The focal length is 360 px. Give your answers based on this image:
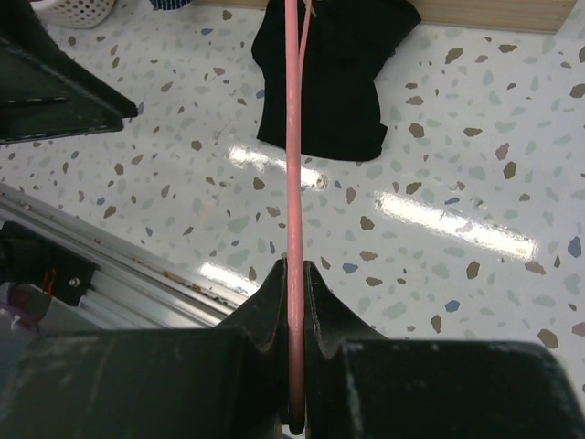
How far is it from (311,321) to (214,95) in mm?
500

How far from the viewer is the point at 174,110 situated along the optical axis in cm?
53.7

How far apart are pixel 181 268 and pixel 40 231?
269mm

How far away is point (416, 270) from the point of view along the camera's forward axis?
0.415 metres

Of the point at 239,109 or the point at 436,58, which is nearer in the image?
the point at 436,58

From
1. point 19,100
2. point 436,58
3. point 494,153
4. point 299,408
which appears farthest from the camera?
point 436,58

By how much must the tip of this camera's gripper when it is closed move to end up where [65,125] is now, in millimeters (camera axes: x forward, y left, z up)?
(92, 158, 85)

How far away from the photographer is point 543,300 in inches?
14.79

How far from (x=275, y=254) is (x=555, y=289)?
0.314 metres

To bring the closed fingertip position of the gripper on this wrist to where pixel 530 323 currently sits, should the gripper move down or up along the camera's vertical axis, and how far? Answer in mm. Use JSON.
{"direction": "down", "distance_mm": 86}

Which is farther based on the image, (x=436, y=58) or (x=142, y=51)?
(x=142, y=51)

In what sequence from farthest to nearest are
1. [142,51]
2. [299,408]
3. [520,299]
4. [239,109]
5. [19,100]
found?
[142,51] > [239,109] > [520,299] > [19,100] > [299,408]

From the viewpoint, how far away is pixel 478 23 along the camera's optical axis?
0.421 metres

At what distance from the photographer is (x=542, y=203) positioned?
0.388 m

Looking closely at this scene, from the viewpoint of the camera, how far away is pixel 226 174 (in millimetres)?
498

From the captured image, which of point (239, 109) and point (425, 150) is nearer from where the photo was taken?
point (425, 150)

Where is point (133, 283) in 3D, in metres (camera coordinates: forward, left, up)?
(0.514, 0.238, -0.085)

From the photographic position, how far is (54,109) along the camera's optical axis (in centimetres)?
23.7

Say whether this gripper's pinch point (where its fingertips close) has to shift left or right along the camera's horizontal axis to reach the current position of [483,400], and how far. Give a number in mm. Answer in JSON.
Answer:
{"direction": "right", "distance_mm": 17}

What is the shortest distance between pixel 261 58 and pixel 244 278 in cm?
29.7

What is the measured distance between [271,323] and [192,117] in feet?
1.647

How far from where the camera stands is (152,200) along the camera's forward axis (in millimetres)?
526

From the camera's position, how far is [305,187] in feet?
1.523

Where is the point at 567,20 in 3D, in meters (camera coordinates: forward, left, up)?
(0.404, -0.304, 0.232)

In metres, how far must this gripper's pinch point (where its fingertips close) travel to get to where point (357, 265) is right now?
0.294

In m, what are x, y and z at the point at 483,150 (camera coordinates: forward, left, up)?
(0.411, -0.211, 0.086)

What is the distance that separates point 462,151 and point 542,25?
0.528 ft
